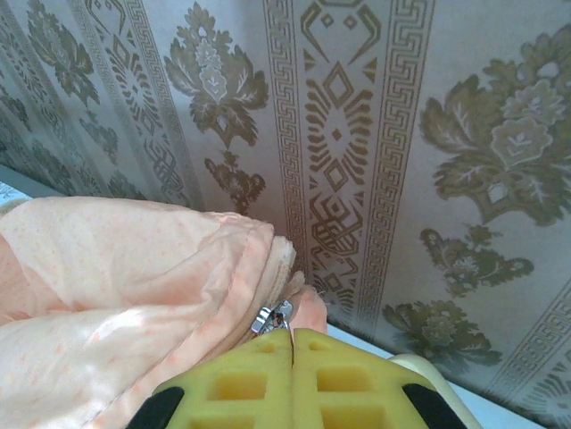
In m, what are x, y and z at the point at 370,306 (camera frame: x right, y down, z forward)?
(0.054, 0.061, 0.230)

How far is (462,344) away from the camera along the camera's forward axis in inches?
8.04

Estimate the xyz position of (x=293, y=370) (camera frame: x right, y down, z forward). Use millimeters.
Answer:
(1, 31, 69)

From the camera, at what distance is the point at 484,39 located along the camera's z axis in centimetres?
10.8

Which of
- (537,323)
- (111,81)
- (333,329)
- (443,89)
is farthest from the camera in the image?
(333,329)

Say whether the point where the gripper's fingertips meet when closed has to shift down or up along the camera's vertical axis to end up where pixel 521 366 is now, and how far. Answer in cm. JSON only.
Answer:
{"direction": "down", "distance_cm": 4.8}

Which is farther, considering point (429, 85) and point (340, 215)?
point (340, 215)

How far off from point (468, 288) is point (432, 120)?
0.092m

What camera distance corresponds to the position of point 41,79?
11.00 inches

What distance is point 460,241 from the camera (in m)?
0.160

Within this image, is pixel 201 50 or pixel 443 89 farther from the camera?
pixel 201 50

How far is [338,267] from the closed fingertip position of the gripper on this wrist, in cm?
13.3

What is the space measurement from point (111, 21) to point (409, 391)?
0.226 m

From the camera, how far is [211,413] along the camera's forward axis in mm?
57

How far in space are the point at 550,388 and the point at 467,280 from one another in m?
0.084

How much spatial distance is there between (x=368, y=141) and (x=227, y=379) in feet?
0.381

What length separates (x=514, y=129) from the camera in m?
0.119

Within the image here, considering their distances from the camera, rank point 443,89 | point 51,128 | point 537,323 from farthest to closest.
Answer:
1. point 51,128
2. point 537,323
3. point 443,89

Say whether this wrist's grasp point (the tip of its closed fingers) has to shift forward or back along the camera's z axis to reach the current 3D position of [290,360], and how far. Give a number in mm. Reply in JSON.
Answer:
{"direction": "back", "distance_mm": 21}

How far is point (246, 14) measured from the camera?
146 mm

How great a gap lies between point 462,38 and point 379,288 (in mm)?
144

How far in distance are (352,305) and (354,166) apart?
113 millimetres

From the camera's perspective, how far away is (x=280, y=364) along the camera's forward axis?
71 millimetres

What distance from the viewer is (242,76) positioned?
0.552ft

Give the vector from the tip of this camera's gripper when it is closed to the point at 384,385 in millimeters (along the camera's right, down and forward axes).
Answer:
(16, -4, -30)

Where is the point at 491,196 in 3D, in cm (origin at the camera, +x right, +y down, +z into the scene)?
(8.1, -0.7, 13.9)

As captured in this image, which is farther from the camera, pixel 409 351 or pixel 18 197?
pixel 18 197
